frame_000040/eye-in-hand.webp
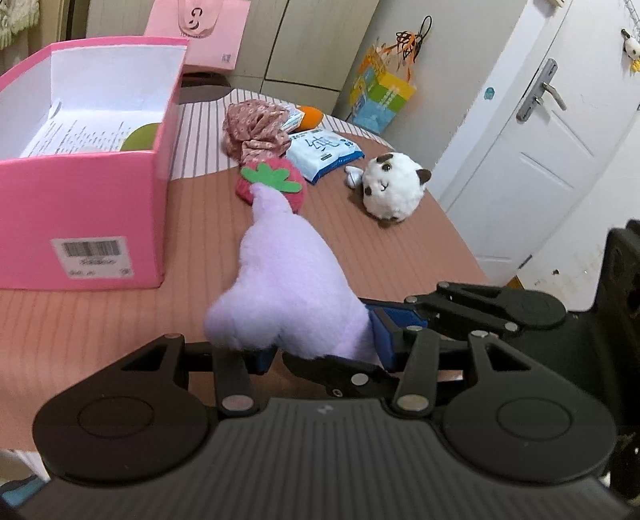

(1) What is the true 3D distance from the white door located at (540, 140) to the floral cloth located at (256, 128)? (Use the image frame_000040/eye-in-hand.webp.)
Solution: About 90.1cm.
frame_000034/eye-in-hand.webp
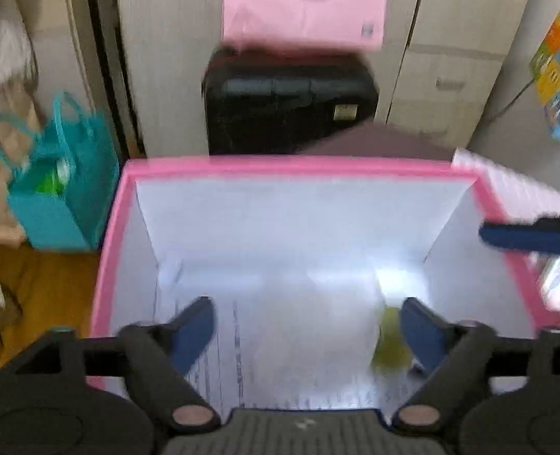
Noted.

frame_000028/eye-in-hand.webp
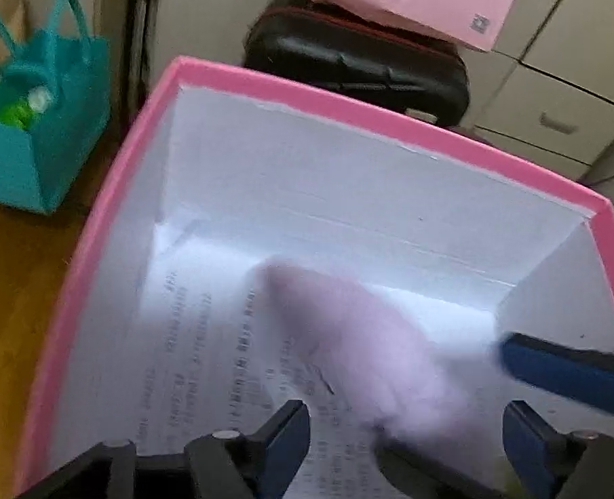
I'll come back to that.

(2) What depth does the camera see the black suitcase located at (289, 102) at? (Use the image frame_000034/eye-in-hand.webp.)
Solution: Approximately 70.6cm.
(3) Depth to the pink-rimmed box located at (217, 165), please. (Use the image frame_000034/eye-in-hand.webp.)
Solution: 19.3cm from the camera.
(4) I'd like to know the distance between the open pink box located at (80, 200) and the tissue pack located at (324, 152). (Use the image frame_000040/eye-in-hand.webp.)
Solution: The distance is about 28.4cm.
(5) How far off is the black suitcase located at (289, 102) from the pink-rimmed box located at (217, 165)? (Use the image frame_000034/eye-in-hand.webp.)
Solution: approx 55.5cm
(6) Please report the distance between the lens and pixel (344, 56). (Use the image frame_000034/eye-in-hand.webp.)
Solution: Close to 74.6cm.
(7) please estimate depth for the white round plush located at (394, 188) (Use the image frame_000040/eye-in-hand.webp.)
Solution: It's roughly 28.7cm from the lens.
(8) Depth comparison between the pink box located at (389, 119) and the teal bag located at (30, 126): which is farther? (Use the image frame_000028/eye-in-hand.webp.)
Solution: The teal bag is farther.
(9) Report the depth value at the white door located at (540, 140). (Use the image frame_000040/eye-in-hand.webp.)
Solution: 71.4cm.
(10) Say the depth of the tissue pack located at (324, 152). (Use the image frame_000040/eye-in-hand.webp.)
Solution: The depth is 34.9cm.
